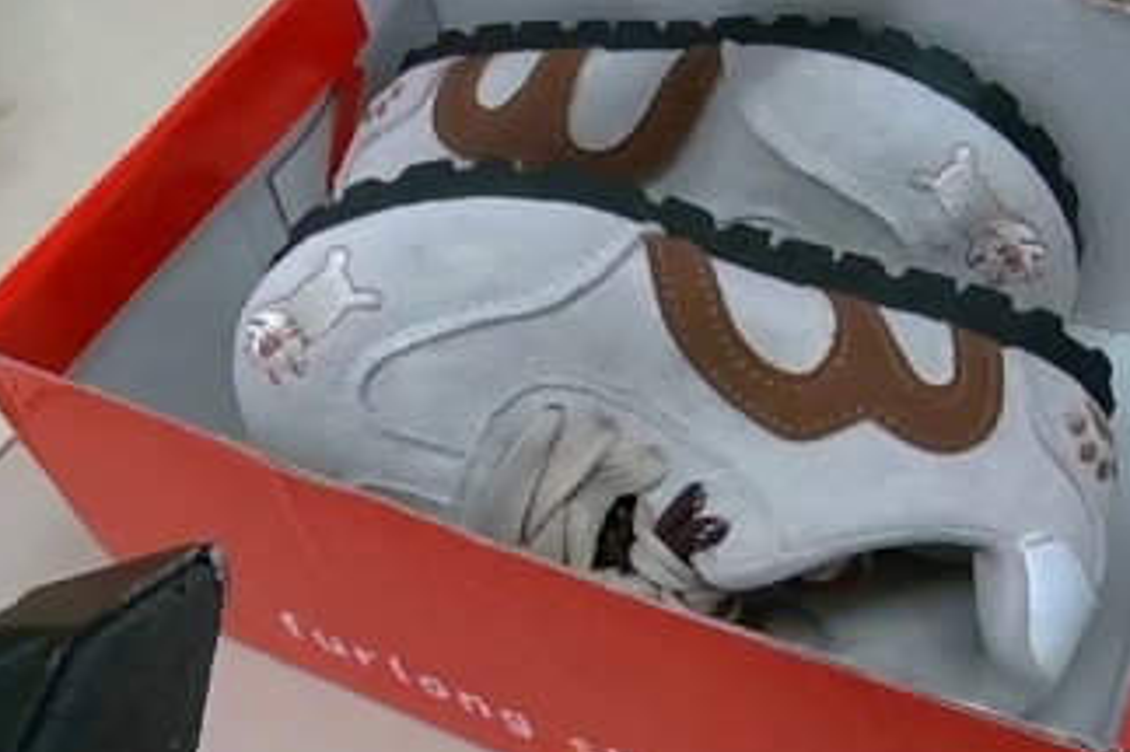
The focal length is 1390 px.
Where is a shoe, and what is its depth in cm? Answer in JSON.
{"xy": [851, 138], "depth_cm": 25.9}
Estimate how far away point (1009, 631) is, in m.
0.220
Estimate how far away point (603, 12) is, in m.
0.304
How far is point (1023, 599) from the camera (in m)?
0.217
